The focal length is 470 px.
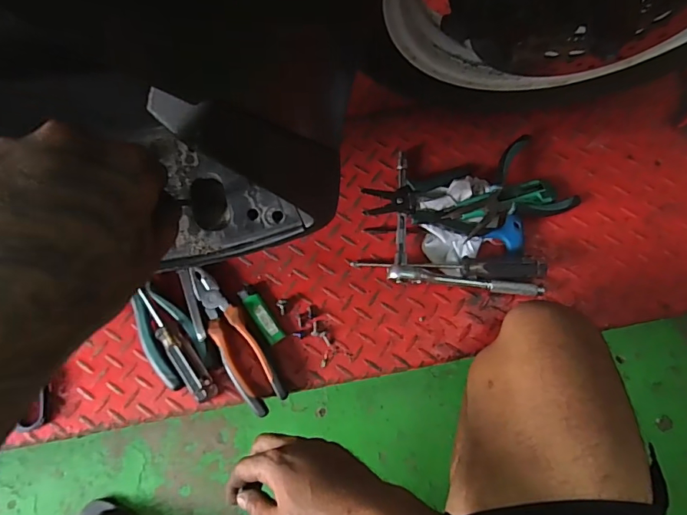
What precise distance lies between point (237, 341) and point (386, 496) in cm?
28.8

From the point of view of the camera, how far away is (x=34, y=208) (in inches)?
7.22

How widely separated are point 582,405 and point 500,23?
0.330 m

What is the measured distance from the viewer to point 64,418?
0.577 metres

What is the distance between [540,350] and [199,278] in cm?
40.6

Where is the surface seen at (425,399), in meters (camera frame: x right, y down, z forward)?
(0.124, 0.213, 0.693)

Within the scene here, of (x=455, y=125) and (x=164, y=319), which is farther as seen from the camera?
(x=455, y=125)

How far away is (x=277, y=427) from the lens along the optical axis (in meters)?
0.697

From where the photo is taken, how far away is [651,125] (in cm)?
63.0

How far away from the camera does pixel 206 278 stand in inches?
23.44

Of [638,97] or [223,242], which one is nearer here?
[223,242]

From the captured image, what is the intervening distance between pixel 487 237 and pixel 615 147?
23.1 cm

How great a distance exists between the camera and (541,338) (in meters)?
0.450

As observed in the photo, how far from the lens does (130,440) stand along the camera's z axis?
70.4cm

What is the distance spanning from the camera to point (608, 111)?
0.631 metres

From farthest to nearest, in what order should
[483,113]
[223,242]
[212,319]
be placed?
[483,113], [212,319], [223,242]

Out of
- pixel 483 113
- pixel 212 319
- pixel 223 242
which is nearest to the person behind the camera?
pixel 223 242

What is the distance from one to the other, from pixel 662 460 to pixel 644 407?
77 mm

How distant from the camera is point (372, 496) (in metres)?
0.358

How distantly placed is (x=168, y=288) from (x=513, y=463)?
1.444 ft

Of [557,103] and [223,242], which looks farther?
[557,103]

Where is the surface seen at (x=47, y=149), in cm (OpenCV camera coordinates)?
(-11.9, -4.4, 19.5)

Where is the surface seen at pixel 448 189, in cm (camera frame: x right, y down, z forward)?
(14.0, -9.0, 61.2)
